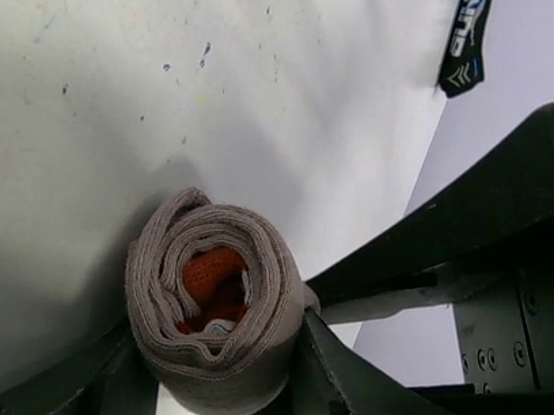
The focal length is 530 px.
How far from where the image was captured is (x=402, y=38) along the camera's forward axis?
1.032 feet

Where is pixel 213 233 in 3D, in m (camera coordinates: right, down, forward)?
(-0.015, 0.006, 0.121)

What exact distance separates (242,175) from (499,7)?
0.551 m

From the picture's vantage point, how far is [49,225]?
103 mm

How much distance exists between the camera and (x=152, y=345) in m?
0.110

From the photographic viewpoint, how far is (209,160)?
0.154 meters

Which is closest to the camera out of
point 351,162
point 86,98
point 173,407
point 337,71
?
point 86,98

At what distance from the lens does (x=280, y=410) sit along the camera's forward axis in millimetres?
145

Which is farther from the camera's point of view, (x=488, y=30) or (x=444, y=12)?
(x=488, y=30)

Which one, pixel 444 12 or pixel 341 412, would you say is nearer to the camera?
pixel 341 412

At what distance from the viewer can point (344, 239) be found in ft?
1.139

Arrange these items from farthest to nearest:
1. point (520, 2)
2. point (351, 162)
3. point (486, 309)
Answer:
point (520, 2) → point (351, 162) → point (486, 309)

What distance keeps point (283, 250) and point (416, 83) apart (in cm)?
31.3

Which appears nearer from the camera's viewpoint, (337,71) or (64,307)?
(64,307)

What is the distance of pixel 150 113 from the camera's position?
12.2 cm

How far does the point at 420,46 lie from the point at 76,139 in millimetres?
308

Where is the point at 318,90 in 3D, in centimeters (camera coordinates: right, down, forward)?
(1.6, -4.6, 21.6)

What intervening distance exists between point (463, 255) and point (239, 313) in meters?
0.051

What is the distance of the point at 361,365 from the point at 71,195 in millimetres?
66

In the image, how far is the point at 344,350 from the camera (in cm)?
10.4

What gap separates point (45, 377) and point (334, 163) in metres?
0.204

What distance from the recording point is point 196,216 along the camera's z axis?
121 mm

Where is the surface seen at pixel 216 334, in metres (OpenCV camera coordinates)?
(-0.013, 0.027, 0.109)
